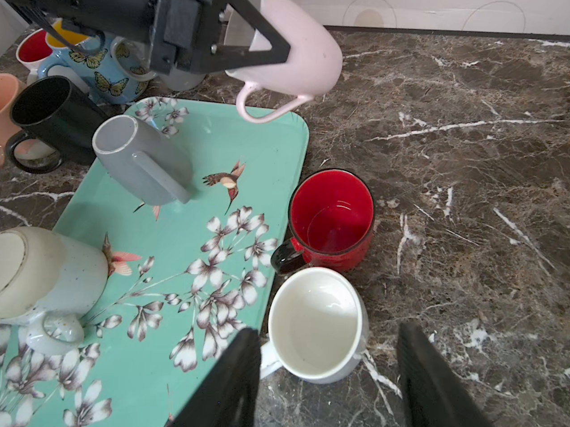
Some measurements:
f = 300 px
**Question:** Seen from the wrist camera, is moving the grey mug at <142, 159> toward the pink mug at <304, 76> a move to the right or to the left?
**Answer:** right

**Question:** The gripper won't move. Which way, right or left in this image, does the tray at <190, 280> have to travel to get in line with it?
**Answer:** right

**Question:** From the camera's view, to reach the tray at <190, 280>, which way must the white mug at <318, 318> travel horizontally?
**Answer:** left

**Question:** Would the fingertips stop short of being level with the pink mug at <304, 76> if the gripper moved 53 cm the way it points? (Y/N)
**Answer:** N

